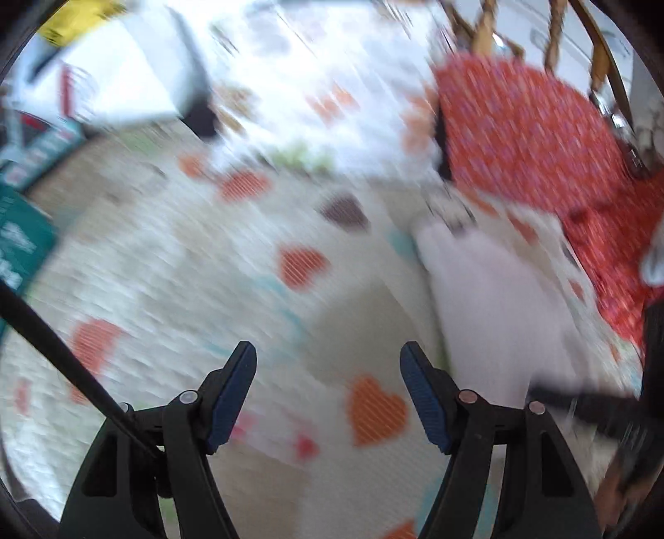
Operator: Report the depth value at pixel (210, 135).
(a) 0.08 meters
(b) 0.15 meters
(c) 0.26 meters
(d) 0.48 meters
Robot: d
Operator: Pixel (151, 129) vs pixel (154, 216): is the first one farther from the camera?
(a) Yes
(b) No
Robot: a
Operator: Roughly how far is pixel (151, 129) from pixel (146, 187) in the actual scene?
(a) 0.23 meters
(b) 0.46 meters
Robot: a
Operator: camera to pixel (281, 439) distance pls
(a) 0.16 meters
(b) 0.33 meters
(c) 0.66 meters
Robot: a
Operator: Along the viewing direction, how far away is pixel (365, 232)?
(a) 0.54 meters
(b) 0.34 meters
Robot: b
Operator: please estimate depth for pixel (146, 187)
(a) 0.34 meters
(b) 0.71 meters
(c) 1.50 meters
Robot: a
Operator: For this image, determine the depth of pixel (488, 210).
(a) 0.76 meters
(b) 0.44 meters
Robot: b
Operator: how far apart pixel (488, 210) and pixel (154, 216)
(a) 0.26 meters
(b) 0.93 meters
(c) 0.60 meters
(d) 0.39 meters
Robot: c
